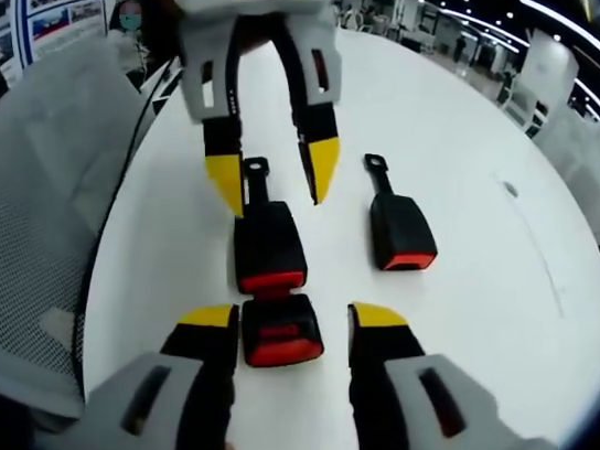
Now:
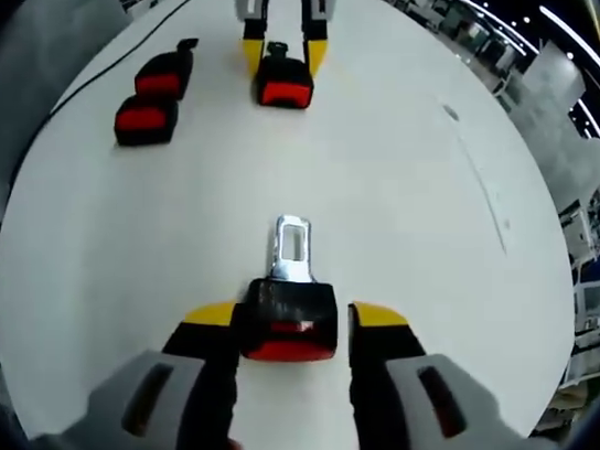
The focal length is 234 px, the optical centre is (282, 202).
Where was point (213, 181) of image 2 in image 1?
hidden
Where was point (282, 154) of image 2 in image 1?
[422, 332]
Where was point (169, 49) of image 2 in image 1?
hidden
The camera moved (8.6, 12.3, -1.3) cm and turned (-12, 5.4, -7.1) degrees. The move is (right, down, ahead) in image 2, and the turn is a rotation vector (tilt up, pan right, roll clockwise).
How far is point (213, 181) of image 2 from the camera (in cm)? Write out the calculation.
Match in image 1: hidden, so can't triangulate
Estimated depth ≈ 16.3 cm
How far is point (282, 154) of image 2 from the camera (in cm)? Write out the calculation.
Match in image 1: (422, 332)
Lens distortion: too large to triangulate
Estimated depth ≈ 18.6 cm
